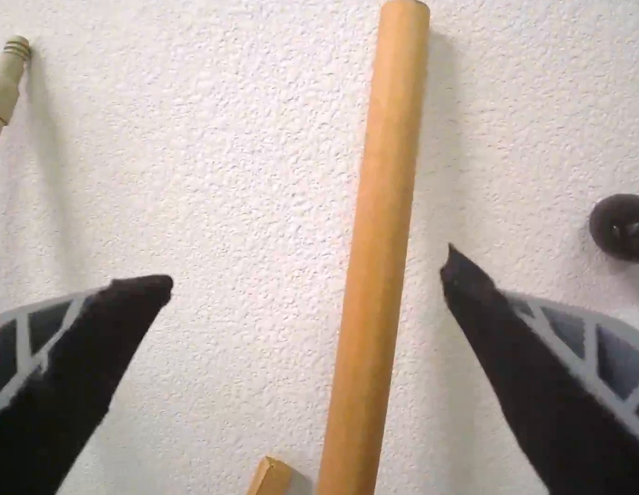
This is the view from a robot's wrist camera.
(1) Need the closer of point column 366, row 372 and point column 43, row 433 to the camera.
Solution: point column 43, row 433
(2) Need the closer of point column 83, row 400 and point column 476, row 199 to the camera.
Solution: point column 83, row 400
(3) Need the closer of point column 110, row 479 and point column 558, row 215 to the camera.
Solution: point column 558, row 215
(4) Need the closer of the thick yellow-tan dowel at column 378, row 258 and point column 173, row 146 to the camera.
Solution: the thick yellow-tan dowel at column 378, row 258
